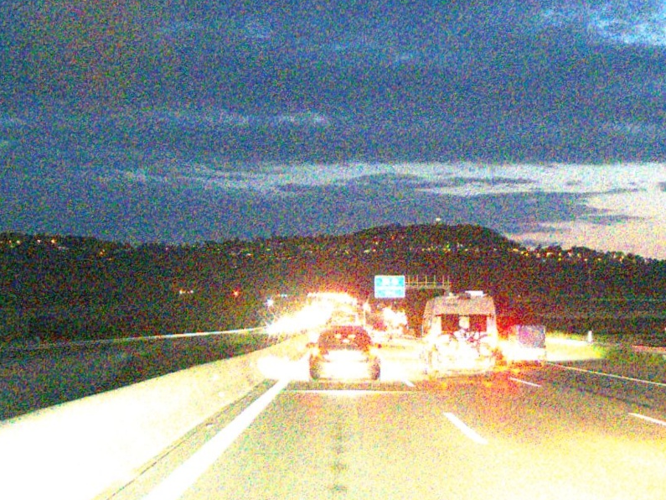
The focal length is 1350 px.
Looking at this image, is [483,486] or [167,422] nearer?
[483,486]

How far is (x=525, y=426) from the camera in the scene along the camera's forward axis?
21.3 metres

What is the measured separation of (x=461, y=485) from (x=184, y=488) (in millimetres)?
2691

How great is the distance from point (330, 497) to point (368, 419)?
1037 cm

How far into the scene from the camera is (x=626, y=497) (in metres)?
12.3

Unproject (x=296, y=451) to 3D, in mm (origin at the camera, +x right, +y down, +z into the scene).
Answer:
(-453, 2366, 16606)

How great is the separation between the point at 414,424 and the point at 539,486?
26.8 ft

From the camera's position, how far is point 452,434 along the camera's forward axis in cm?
1939

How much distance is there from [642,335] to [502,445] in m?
49.3

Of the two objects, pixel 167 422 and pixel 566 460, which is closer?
pixel 566 460

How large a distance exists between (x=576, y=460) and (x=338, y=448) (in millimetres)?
3122

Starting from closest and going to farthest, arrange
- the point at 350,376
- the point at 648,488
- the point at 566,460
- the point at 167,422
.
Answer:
1. the point at 648,488
2. the point at 566,460
3. the point at 167,422
4. the point at 350,376

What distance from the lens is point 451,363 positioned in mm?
38335

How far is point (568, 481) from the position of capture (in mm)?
13628

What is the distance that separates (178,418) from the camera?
1884cm

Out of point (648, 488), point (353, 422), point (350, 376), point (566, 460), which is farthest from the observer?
point (350, 376)

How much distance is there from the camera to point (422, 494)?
12.3 metres

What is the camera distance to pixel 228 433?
1934cm

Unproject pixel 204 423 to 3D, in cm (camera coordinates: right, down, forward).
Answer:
(-201, 258, 2114)

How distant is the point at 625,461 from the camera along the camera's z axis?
15625 millimetres

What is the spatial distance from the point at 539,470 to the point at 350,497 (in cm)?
317

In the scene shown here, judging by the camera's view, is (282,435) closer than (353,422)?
Yes

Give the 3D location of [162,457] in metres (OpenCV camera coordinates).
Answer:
(-1.99, 2.30, 15.69)
